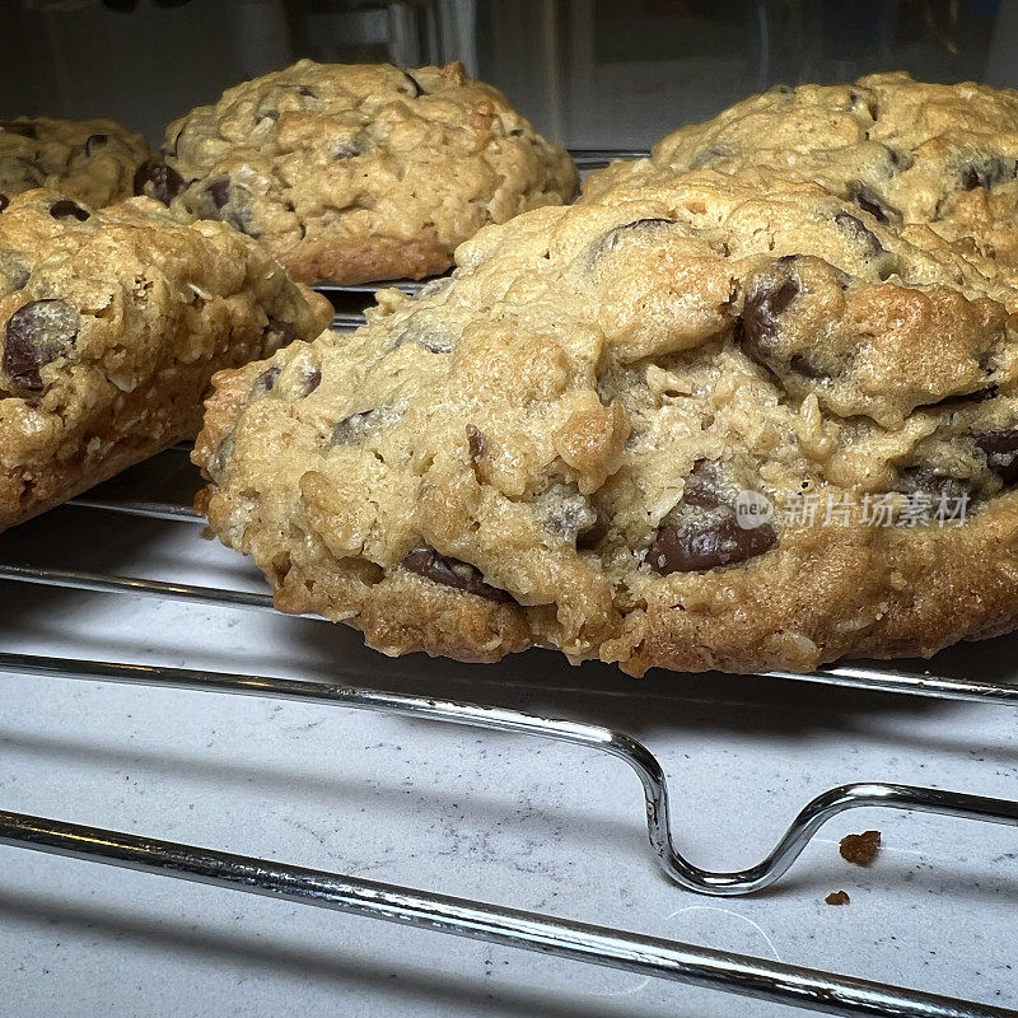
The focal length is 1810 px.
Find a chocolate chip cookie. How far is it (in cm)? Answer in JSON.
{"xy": [360, 167], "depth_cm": 34.8}
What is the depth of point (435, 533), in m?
0.244
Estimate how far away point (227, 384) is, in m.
0.280
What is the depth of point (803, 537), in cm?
24.3
